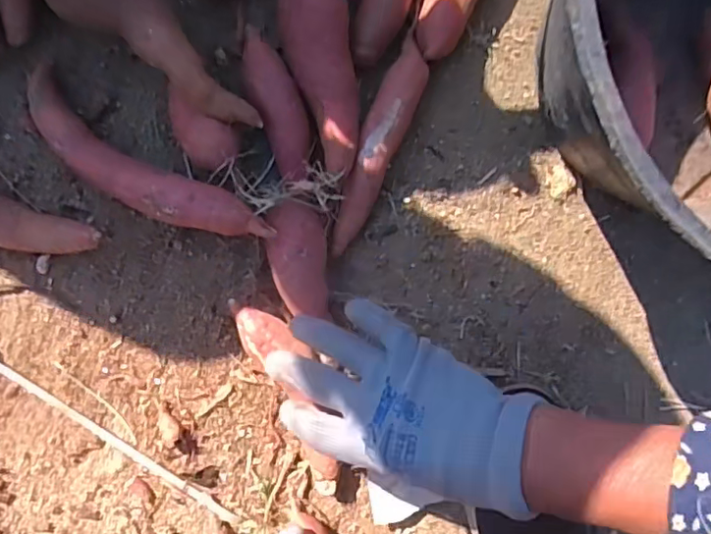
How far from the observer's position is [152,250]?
0.409m

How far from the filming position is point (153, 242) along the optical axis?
411mm

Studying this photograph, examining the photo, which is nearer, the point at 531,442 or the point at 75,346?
the point at 531,442

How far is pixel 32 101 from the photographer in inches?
15.04

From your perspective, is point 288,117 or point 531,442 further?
point 288,117

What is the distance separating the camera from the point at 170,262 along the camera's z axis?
1.349 ft

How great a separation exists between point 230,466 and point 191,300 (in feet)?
0.413

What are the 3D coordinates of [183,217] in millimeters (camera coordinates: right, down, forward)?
(-113, -33, 370)

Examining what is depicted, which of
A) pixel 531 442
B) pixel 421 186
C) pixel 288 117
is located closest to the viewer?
pixel 531 442

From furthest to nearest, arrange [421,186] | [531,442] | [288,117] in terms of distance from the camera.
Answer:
[421,186], [288,117], [531,442]

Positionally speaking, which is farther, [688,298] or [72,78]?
[688,298]

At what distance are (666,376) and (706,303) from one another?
0.066m

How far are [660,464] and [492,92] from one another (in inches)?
11.10

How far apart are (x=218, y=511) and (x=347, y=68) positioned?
0.329 metres

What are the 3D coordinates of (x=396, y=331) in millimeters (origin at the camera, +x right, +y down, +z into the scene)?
(24, 38, 335)

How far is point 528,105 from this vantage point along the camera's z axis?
0.425 meters

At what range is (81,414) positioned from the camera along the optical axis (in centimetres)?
40.8

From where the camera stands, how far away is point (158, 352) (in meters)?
0.417

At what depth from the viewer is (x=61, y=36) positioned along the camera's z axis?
1.300 ft

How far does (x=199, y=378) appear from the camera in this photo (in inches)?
16.46

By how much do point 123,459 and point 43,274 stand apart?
0.146m

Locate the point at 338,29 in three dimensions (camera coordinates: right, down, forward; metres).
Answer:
(-0.012, -0.159, 0.377)

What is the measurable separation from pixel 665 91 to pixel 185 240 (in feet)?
1.253
